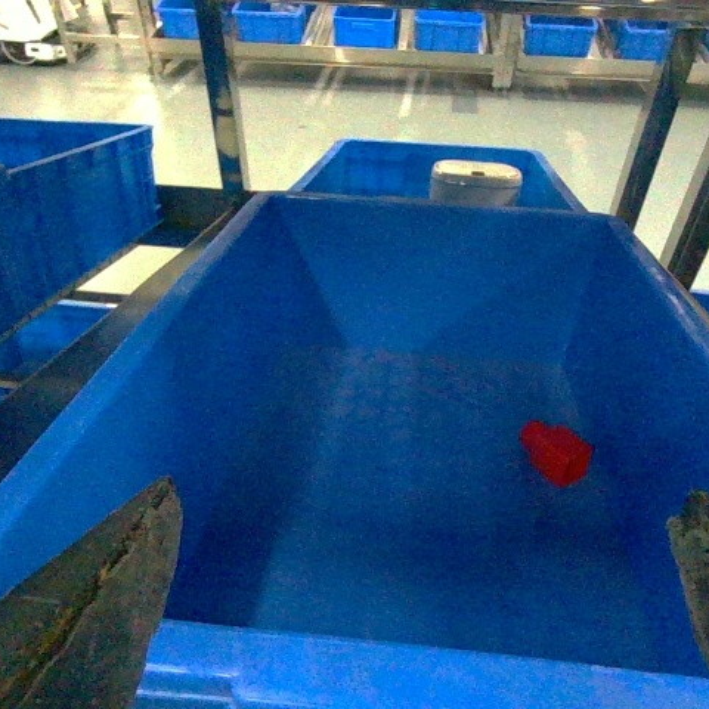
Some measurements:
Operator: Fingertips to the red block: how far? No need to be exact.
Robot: 412 mm.
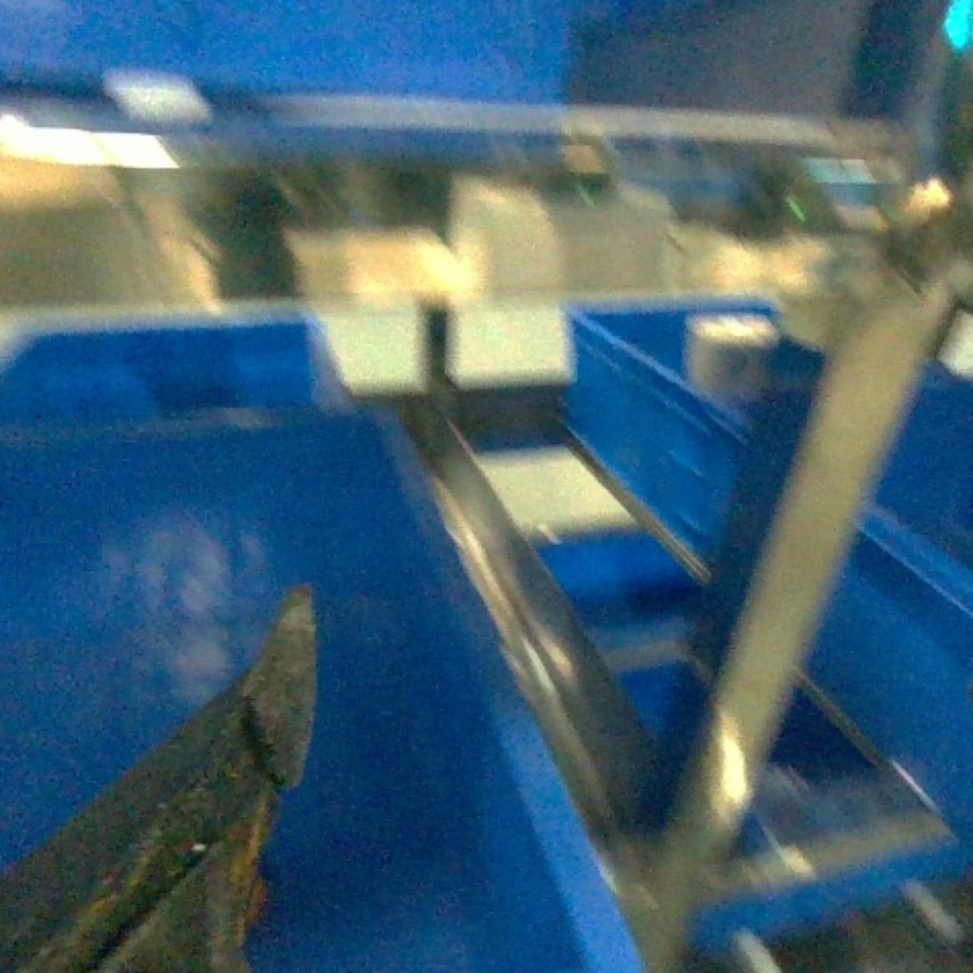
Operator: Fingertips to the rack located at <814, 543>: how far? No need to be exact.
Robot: 230 mm.
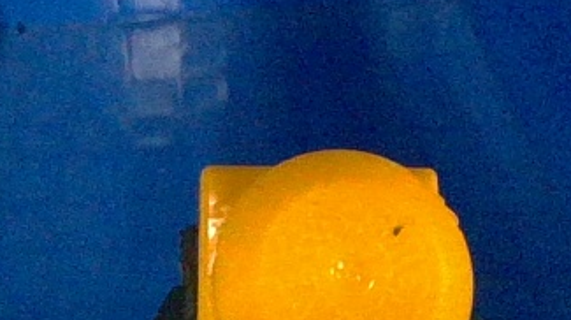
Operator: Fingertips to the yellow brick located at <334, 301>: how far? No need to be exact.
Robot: 32 mm.
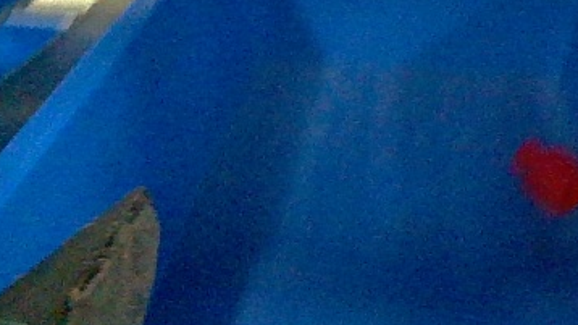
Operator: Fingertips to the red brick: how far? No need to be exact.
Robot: 418 mm.
